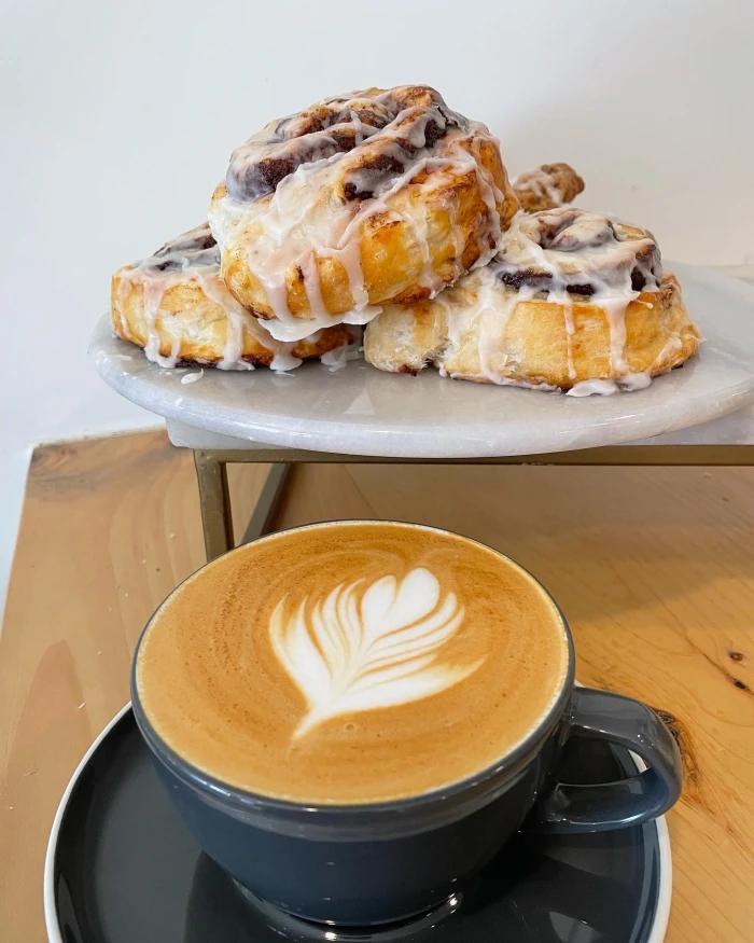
how about the pastry stack, is it farther than 8 in from the camera
Yes or no?
Answer: yes
How much more distant from the viewpoint is the point at (x=629, y=295) than the gray ceramic mug located at (x=424, y=824), in inches?
Answer: 5.4 in
Work out how far the cinnamon roll located at (x=548, y=314) is from the pastry stack located at (x=405, y=262). (Unit: inches)
Answer: 2.0 in
Camera distance of the point at (x=644, y=384), in inches?
Answer: 14.2 in
How far away from the viewer does the cinnamon roll located at (x=548, y=314) sit, in inches?
Answer: 14.4 in
